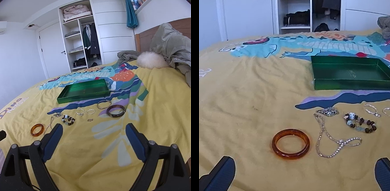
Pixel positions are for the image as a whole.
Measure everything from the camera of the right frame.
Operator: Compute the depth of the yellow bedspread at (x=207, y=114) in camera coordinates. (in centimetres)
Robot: I'd estimate 39.7 cm.
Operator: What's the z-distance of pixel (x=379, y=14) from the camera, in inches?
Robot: Estimated at 59.0 in.
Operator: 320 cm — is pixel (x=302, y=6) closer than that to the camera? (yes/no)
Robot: Yes
